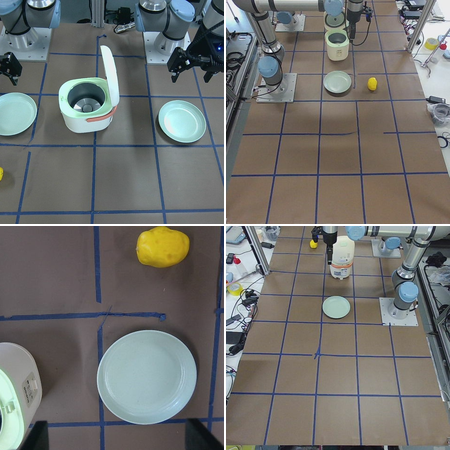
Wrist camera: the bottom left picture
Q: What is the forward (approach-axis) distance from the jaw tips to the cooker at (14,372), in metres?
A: Estimated 0.178 metres.
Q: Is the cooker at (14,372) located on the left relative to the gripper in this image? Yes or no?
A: yes
